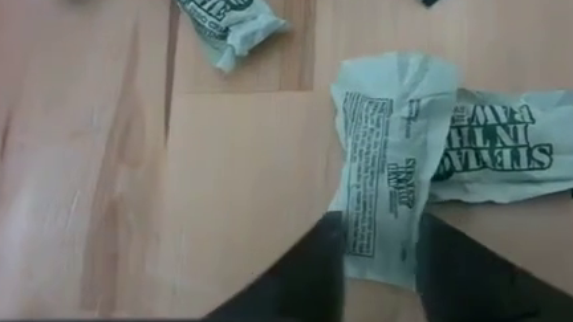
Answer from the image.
Camera-wise, the surface at (313, 231) or the surface at (147, 125), which is closer? surface at (313, 231)
Tell me the distance from the viewpoint to the surface at (561, 17). Give it in metres. 0.107
depth from camera for the surface at (401, 82)
Give it in metres. 0.101
Please report the distance between the lens and the surface at (429, 3). Give it in metres. 0.117
I want to know how far the surface at (153, 240) is from the camera. Give it in metres. 0.128
